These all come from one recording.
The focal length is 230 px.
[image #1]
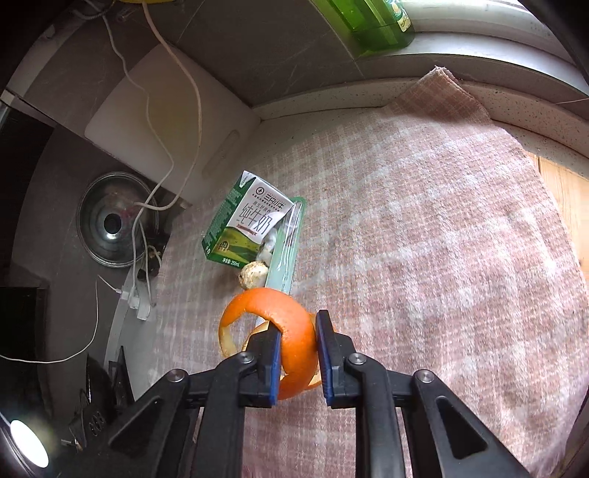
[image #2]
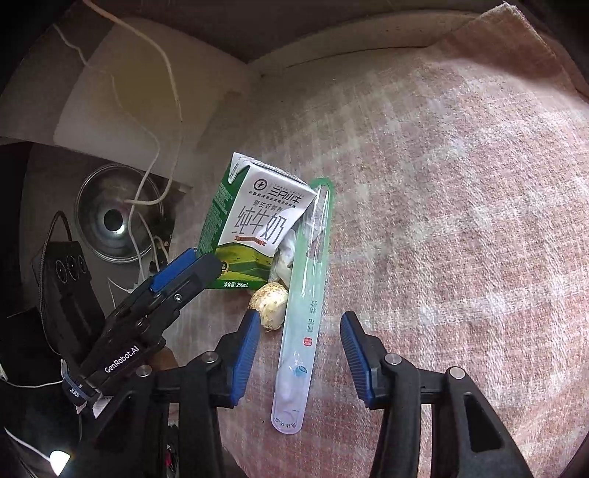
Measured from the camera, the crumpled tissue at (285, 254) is 19.6cm away.
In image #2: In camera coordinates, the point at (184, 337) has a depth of 35.8cm.
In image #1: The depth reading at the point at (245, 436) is 18.5cm.
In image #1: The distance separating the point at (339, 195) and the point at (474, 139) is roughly 17.2cm.
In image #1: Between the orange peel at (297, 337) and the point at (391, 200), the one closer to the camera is the orange peel at (297, 337).
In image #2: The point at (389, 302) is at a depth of 12.9cm.
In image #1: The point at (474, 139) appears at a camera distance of 15.9cm.
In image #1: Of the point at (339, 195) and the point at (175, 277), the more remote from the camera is the point at (175, 277).
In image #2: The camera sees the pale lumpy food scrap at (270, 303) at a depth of 17.5cm.
